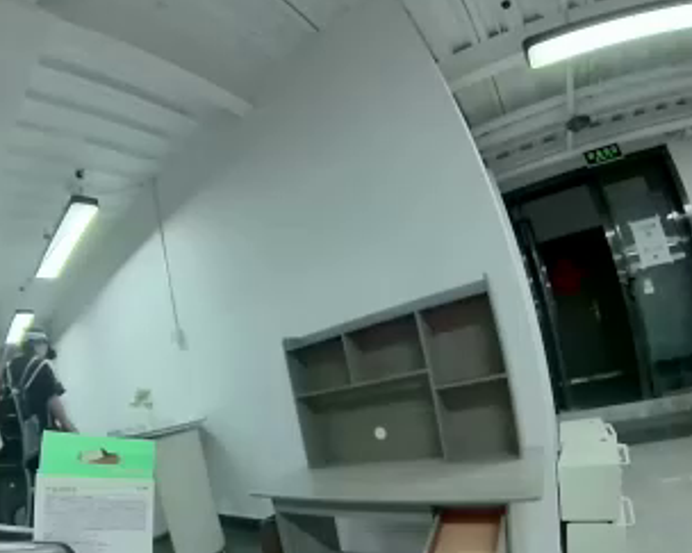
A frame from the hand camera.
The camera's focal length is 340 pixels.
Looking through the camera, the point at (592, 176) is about 359.3 centimeters away.
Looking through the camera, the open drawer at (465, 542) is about 75.1 centimeters away.
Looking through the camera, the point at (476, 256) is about 133.2 centimeters away.
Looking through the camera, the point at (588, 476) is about 116.7 centimeters away.
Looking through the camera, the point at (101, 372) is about 286.4 centimeters away.
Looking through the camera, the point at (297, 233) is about 177.9 centimeters away.
